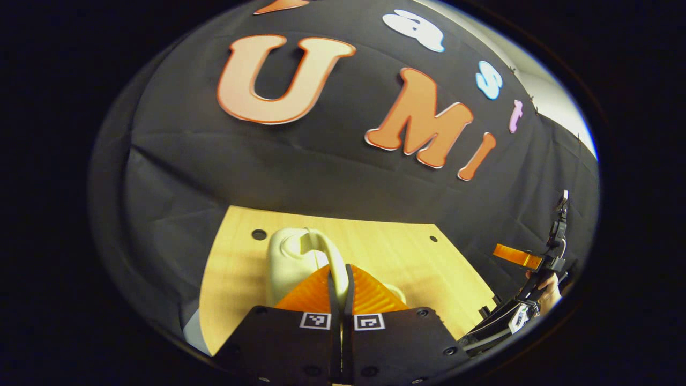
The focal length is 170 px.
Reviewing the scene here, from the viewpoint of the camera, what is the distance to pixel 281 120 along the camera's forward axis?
37.6 cm

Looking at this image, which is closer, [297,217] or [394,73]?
[394,73]

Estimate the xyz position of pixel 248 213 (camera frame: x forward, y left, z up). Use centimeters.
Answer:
(58.6, 36.0, -7.5)

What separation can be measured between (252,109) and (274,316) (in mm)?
463

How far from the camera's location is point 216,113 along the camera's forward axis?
321 mm

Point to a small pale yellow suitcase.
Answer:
(287,257)

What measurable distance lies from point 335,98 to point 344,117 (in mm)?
61

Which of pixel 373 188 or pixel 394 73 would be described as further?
pixel 373 188

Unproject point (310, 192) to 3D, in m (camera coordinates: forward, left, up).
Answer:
(0.580, 0.110, 0.017)

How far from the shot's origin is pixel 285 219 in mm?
619

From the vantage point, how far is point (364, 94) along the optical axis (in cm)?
34.6

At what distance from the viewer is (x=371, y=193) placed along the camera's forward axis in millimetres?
603

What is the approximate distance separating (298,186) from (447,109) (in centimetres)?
55.5

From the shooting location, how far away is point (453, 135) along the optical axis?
43.7cm

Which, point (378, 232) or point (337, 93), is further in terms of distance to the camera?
point (378, 232)

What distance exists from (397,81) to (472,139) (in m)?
0.36

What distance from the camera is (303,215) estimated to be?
663 mm

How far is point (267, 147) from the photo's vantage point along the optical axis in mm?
433
